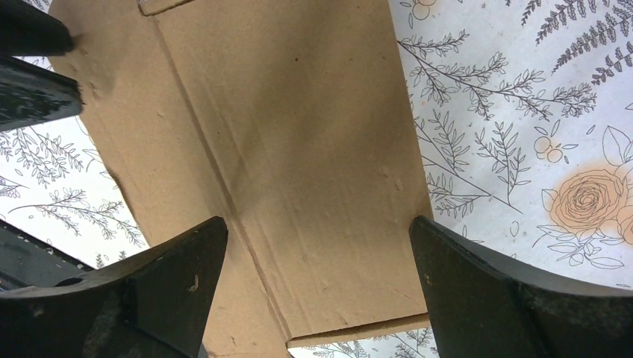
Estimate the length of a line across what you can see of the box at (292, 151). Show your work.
Actual size ≈ 13.8 cm
Edge pixels: (121, 188), (412, 126)
Apparent size = √((412 − 121)² + (188 − 126)²) = 298 px
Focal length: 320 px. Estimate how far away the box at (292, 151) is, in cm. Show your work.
Depth = focal length × actual size ÷ apparent size = 320 × 13.8 ÷ 298 = 14.8 cm
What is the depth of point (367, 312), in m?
0.168
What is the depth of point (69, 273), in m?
0.243
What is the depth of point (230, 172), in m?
0.147
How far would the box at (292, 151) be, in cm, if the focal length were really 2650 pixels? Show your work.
Depth = focal length × actual size ÷ apparent size = 2650 × 13.8 ÷ 298 = 122.7 cm
